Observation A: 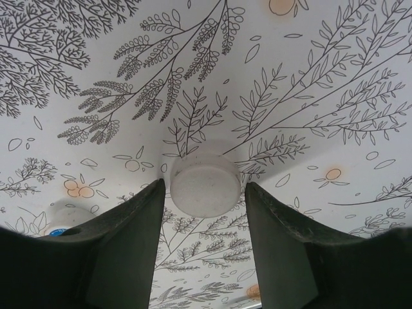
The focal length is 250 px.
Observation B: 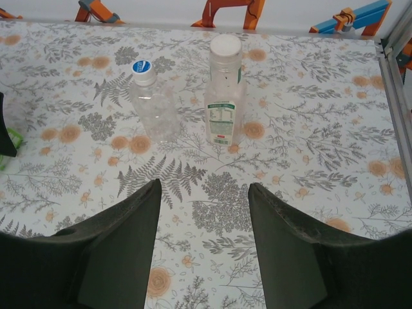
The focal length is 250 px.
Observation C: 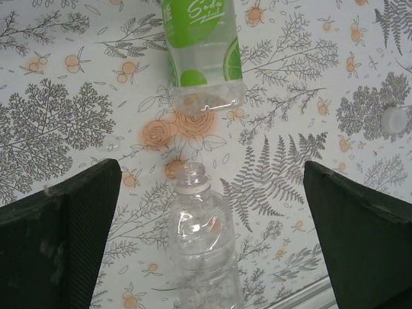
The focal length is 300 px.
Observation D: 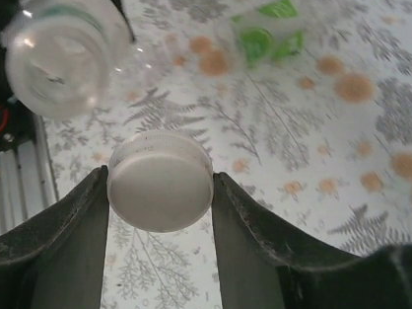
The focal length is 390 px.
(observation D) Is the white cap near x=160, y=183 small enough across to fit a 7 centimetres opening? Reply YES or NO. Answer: YES
